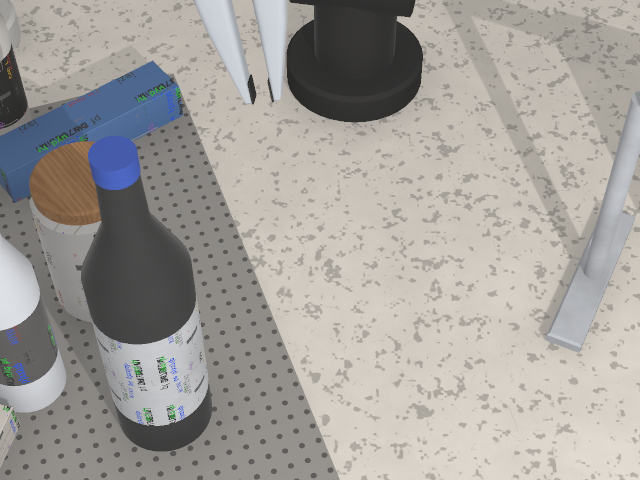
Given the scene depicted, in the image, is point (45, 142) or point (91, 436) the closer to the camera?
point (91, 436)

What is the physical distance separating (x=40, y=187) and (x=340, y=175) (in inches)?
12.36

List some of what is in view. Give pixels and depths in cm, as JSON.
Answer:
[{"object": "box", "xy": [92, 121], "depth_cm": 109.5}]

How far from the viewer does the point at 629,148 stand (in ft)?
2.90

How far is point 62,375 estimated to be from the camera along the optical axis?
37.29 inches

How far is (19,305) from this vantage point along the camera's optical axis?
0.84 meters

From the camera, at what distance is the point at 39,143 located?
1.08 m

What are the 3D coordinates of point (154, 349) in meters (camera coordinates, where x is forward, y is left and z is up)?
(0.809, 0.115, -0.076)

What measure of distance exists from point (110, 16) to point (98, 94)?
173 millimetres

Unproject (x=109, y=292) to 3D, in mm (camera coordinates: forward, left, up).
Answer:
(769, 140, -35)

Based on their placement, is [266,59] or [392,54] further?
[392,54]

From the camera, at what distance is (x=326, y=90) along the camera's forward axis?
113.1cm

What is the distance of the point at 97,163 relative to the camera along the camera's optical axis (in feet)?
2.31

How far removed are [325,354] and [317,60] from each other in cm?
33.0

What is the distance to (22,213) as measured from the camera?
107.6 cm

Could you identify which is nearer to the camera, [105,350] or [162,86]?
[105,350]

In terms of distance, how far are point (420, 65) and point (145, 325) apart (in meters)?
0.49

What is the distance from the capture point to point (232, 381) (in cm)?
95.8
